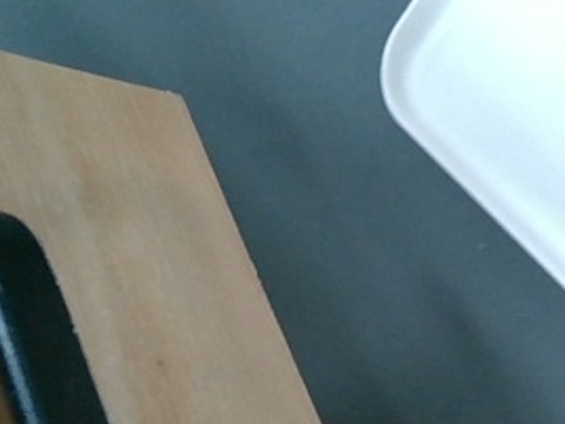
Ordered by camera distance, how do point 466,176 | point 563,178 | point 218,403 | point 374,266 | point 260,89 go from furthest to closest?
point 260,89 → point 374,266 → point 466,176 → point 563,178 → point 218,403

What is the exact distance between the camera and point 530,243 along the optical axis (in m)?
0.357

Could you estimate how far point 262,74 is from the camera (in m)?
0.458

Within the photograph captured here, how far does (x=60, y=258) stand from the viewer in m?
0.232

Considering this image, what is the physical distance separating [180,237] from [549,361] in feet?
0.594

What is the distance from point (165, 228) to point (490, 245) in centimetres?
16.8

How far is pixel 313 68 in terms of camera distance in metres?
0.437

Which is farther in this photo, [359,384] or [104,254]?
[359,384]

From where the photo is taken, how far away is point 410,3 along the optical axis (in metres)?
0.402

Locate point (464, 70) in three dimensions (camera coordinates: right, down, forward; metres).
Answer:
(0.086, -0.067, 0.381)

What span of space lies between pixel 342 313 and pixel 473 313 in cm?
7.5

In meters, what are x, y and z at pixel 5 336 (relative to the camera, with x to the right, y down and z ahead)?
(-0.041, 0.019, 0.129)

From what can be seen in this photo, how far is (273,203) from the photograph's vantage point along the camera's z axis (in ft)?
1.479

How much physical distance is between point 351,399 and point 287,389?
0.537 feet

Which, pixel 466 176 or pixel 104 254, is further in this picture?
pixel 466 176

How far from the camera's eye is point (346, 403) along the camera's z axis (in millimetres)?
419

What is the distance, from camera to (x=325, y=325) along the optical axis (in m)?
0.428

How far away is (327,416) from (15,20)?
1.150 feet

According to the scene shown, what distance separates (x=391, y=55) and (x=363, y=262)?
104 millimetres

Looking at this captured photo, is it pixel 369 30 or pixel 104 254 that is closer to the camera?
pixel 104 254

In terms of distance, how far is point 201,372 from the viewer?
0.792ft

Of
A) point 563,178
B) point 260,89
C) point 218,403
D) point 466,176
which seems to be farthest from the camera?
point 260,89

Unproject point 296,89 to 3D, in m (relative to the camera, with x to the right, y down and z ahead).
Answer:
(0.009, -0.065, 0.443)
